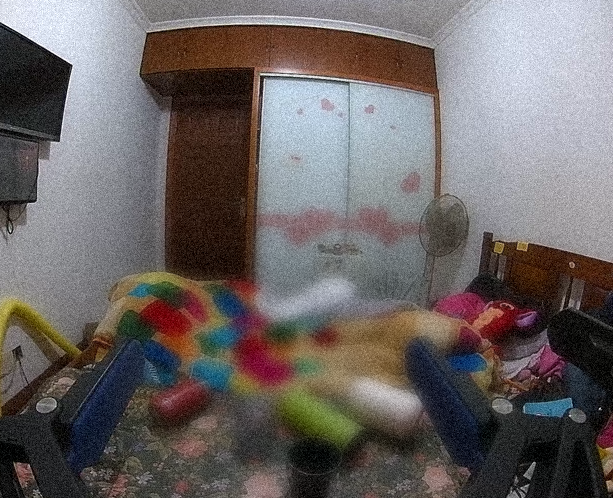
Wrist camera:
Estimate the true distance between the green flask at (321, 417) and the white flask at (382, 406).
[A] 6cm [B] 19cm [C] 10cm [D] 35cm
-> C
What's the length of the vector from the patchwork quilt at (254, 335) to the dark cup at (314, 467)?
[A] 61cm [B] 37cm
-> A
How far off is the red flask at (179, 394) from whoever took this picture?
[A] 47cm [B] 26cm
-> A
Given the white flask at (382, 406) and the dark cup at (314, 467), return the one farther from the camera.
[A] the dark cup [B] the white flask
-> B
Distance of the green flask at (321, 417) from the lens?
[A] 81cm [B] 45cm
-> B
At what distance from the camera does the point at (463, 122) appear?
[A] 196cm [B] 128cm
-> A
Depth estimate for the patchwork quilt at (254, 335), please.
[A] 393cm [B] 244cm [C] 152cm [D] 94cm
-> D
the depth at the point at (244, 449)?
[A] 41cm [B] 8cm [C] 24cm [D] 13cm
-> A
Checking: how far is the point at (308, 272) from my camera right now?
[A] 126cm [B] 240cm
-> B
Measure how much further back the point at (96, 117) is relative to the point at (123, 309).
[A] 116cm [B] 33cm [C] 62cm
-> C
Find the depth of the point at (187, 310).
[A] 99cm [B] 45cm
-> A
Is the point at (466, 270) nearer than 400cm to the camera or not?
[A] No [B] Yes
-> B
